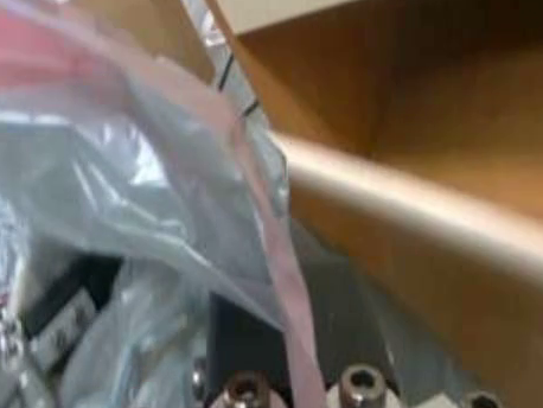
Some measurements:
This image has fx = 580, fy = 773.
1. Guess how far the spot at pixel 485,87 is from the lens. Answer in a sentence.
As far as I can tell, the spot at pixel 485,87 is 611 millimeters from the camera.
2. closer one? the spot at pixel 509,94 / the spot at pixel 147,7
Answer in a sentence.
In this photo, of the spot at pixel 509,94 and the spot at pixel 147,7, the one closer to the camera is the spot at pixel 509,94.
3. is the spot at pixel 351,87 closer than 300 millimeters to the camera
(yes/no)
no
4. I want to know how far the spot at pixel 445,176 is from the spot at pixel 517,68. Answer in a sentence.
The straight-line distance between the spot at pixel 445,176 and the spot at pixel 517,68 is 118 millimeters.
